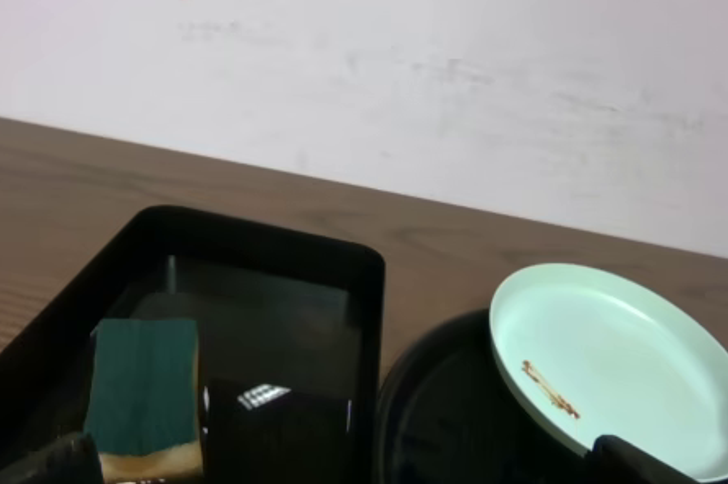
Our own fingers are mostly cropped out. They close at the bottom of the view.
Estimate the left/right move needed to align the gripper with the sponge. Report lengths in inches. Format: JSON Count right as positive.
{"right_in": -3.7}
Estimate the left/right move needed to align the gripper with the plate seen at (617, 367). Report lengths in inches. Format: JSON Positive means right.
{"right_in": 7.7}
Along the tool's pointing axis, how far past the tip is the plate seen at (617, 367), in inches? Format: JSON
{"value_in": 9.4}
How far ahead of your fingertips is the sponge, counting only the way the gripper faces, in inches? Format: JSON
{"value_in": 4.8}
